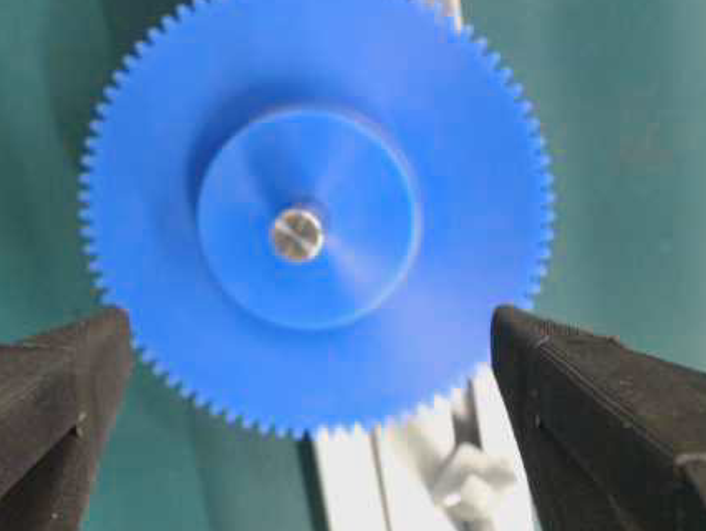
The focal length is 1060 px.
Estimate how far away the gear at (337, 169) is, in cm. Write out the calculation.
Actual size ≈ 12.2 cm
Endpoints: (167, 378), (454, 26)
Apparent size = √((454 - 167)² + (378 - 26)²) = 454 px
Distance = focal length × actual size / apparent size = 1060 × 12.2 / 454 = 28.5 cm
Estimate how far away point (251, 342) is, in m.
0.28
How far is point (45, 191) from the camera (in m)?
0.34
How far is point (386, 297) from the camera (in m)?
0.28
